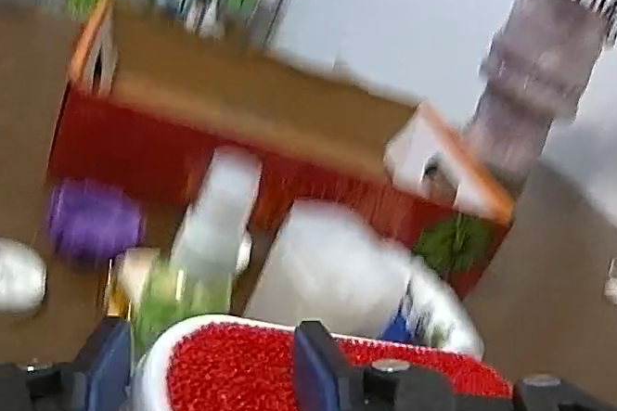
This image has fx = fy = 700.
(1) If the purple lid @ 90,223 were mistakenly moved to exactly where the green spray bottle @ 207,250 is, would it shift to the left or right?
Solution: Right.
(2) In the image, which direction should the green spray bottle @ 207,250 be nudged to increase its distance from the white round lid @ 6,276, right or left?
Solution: Right.
